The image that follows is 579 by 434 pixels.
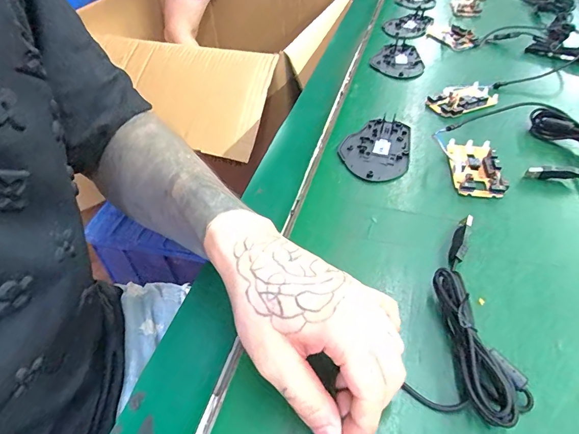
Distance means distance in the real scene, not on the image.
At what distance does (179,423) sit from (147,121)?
0.24 meters

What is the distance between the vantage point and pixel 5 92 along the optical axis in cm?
20.3

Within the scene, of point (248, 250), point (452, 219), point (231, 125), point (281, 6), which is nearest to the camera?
point (248, 250)

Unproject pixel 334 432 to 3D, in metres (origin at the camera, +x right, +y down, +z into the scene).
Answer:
(0.024, 0.118, 0.208)

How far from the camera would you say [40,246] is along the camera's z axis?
23.0cm

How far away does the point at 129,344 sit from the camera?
37.7cm

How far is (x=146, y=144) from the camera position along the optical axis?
0.31 m

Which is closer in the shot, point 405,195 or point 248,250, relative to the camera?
point 248,250

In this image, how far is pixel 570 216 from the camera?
13.66 inches

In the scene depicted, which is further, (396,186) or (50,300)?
(396,186)

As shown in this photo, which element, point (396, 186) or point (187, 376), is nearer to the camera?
point (187, 376)

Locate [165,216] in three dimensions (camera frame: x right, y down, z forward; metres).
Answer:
(-0.093, 0.000, 0.284)

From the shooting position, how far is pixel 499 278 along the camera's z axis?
297mm

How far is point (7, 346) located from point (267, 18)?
92.2cm

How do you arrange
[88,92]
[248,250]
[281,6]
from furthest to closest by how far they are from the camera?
[281,6], [88,92], [248,250]

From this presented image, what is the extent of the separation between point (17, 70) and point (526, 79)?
0.57 m

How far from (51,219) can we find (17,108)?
70 mm

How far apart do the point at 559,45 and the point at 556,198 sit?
1.170 ft

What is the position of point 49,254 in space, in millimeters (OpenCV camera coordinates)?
(-149, 23, 236)

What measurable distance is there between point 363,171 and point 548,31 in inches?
18.71

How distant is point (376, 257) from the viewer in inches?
13.06

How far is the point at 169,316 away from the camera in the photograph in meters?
0.43

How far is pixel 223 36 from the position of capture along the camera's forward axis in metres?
1.01
